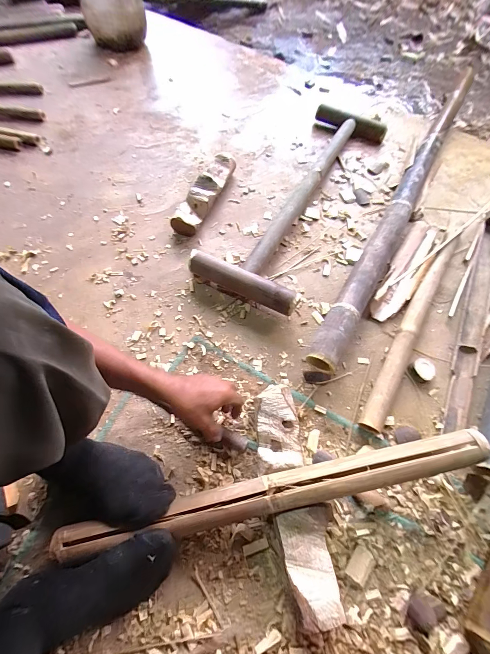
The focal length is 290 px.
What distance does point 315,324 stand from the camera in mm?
660

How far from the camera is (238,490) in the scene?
43.3 centimetres

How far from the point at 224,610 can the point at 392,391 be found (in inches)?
17.82

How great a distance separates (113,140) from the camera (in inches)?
35.26

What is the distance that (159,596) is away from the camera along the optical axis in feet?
1.411

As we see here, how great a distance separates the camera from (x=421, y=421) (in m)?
0.571

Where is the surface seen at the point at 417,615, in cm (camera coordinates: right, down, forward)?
(25.6, 42.6, 42.6)

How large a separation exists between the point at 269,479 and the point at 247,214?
0.654 meters

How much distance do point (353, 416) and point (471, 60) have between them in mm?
2324

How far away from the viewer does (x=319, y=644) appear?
0.410 meters

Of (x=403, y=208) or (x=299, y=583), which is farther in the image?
(x=403, y=208)

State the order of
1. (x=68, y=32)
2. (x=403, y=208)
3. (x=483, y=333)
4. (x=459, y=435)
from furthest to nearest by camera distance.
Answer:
1. (x=68, y=32)
2. (x=403, y=208)
3. (x=483, y=333)
4. (x=459, y=435)

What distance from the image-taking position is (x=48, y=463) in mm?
237

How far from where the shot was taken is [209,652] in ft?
1.321

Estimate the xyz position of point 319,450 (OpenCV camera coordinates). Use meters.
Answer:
(0.138, 0.229, 0.536)

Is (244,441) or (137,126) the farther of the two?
(137,126)

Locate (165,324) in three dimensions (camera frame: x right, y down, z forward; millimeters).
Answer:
(-176, -6, 636)

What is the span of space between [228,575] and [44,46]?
1684 mm

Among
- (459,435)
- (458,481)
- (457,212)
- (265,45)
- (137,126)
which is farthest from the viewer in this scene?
(265,45)

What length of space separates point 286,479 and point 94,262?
62.9 cm

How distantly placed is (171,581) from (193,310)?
47.7 centimetres

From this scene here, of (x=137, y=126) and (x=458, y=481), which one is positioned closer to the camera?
(x=458, y=481)

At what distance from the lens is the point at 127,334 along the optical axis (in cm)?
61.7
